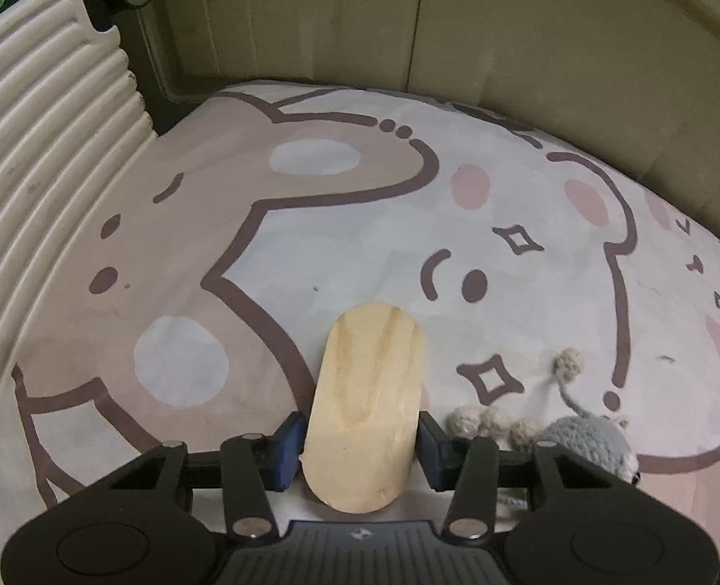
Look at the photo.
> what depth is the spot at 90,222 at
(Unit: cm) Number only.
22.9
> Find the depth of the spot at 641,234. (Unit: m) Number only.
0.241
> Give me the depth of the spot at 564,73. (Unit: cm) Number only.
23.1
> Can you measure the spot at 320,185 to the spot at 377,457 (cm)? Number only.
17.8
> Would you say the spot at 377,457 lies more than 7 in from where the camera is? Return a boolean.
false
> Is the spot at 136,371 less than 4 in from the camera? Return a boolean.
false
